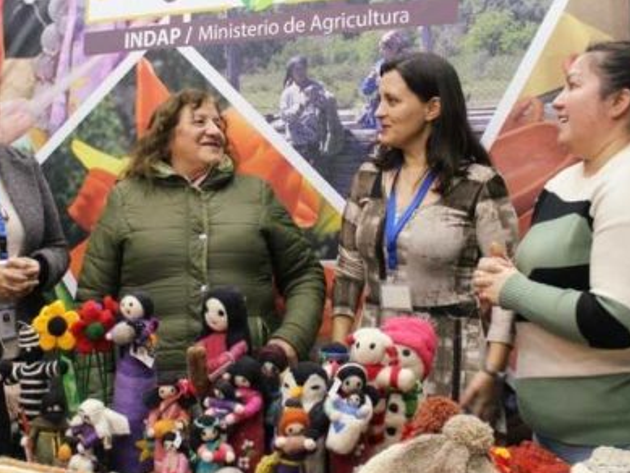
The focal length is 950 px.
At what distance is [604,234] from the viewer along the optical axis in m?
1.78

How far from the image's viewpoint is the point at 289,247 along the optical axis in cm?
258

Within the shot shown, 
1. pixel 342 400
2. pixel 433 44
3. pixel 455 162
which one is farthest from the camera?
pixel 433 44

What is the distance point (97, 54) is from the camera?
10.7 feet

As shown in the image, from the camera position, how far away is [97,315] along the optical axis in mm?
1902

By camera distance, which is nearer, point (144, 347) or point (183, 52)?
point (144, 347)

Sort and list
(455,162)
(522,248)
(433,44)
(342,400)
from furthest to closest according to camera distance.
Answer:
(433,44) → (455,162) → (522,248) → (342,400)

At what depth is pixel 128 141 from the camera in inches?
128

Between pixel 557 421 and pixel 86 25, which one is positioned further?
pixel 86 25

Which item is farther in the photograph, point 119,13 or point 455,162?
point 119,13

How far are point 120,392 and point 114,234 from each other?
0.69m

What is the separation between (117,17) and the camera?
10.6 feet

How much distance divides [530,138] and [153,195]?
1.09m

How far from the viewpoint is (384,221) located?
238cm

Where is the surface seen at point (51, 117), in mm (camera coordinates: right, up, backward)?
(-938, 423, -3313)

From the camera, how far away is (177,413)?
1859mm

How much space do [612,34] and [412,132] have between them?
70 centimetres

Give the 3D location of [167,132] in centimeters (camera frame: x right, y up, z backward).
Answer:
(-40, 28, -256)

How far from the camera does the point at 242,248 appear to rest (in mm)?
2507

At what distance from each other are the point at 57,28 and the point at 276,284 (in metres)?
1.35

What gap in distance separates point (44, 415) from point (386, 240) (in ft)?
3.04

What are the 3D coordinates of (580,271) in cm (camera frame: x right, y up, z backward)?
(50, -7, -186)

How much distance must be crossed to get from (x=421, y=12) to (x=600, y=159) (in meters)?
1.09
